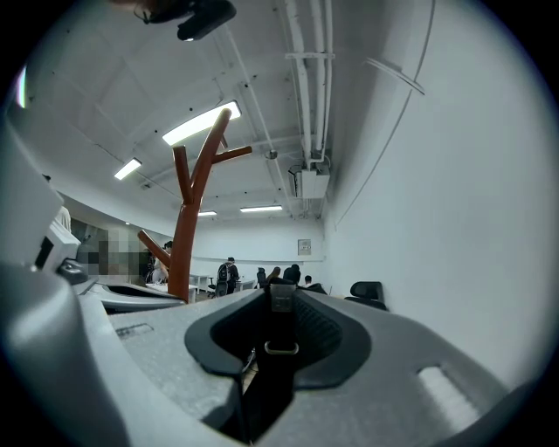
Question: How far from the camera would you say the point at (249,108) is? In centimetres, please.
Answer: 174.9 centimetres

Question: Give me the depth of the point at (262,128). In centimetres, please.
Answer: 211.4 centimetres

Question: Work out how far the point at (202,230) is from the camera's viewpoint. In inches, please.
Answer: 205.0 inches

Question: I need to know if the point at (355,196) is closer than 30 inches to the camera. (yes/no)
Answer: No

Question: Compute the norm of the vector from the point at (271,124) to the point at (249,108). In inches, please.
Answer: 18.6 inches

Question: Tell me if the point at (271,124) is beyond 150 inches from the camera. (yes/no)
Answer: No

